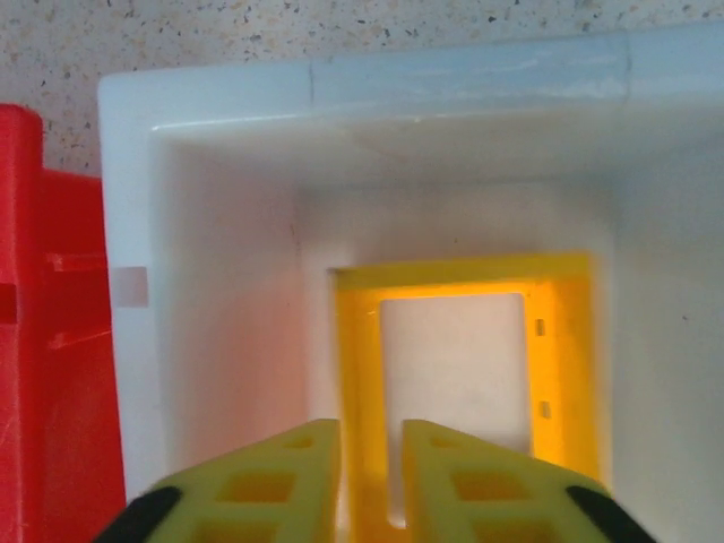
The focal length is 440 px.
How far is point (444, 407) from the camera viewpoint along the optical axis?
14.6 centimetres

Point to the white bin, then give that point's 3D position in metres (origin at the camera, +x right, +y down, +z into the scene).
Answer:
(373, 85), at (0.002, -0.029, 0.066)

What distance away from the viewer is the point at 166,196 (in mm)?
80

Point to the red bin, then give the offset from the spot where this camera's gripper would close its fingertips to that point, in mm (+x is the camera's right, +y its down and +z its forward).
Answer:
(46,339), offset (-60, -23, -12)

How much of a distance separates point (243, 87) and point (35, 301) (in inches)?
2.11

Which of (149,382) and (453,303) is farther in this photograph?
(453,303)

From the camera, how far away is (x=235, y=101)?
0.069m

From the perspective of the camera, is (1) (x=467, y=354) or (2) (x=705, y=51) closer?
(2) (x=705, y=51)

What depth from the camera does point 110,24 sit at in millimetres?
154

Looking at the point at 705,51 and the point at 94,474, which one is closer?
the point at 705,51

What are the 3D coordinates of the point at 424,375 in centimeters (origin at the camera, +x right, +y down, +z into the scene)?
(2.0, 3.3, 14.6)

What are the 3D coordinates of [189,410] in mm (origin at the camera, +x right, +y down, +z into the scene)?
(-34, 26, 85)

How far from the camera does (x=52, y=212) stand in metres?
0.083

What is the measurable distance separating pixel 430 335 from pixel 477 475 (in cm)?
7.6

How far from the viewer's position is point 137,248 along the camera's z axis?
2.97 inches

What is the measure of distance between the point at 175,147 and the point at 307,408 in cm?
10.3

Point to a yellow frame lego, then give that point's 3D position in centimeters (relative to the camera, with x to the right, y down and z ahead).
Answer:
(464,272), at (2.4, -0.1, 10.7)

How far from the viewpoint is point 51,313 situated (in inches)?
3.20

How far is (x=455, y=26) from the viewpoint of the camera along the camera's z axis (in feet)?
0.451

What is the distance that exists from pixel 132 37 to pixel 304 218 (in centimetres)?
8.9
